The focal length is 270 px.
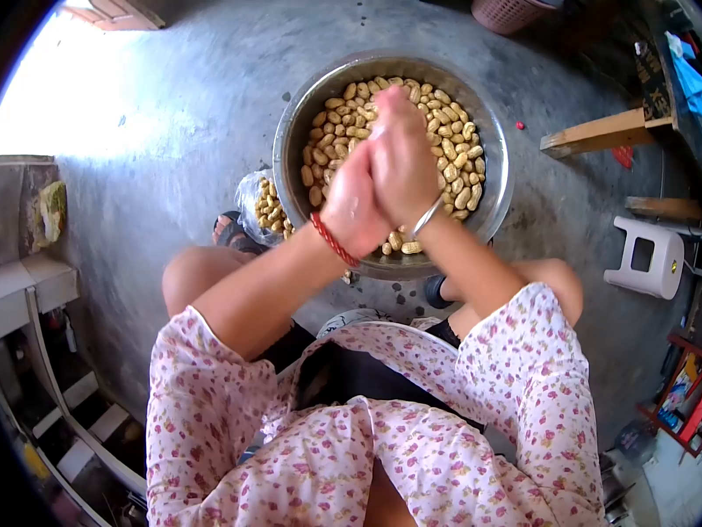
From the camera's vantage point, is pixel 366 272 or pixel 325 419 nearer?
pixel 325 419

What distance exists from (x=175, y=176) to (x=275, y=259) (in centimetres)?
76.9

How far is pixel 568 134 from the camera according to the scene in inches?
20.45

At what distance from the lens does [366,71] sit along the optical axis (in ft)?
1.205

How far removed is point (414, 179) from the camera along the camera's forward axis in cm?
23.2

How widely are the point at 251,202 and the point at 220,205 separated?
0.428 ft

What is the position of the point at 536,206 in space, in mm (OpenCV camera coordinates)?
(592, -187, 710)

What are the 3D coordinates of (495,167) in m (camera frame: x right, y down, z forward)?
(0.218, -0.148, 0.355)

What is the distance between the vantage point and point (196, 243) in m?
0.756

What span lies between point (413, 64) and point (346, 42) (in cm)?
44.8

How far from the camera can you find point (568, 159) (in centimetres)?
66.7

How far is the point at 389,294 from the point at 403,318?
0.087 m

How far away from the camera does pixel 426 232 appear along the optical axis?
0.248 meters

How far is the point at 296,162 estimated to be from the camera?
0.374 metres

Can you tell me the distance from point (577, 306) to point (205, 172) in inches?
37.14

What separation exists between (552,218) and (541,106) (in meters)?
0.405

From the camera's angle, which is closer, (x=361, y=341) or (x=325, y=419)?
(x=325, y=419)

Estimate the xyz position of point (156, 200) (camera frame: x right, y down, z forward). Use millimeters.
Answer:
(-687, -214, 750)

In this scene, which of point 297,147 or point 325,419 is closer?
point 325,419

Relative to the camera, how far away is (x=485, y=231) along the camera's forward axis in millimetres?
352

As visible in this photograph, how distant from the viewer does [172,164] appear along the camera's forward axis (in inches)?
28.55
